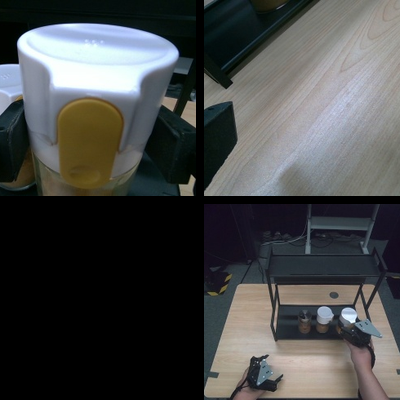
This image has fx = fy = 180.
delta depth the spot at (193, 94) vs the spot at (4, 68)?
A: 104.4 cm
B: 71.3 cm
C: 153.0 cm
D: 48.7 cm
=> C: 153.0 cm
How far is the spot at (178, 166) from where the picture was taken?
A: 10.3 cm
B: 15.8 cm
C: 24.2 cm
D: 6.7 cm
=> D: 6.7 cm
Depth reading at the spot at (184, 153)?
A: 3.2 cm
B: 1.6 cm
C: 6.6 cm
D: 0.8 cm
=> C: 6.6 cm
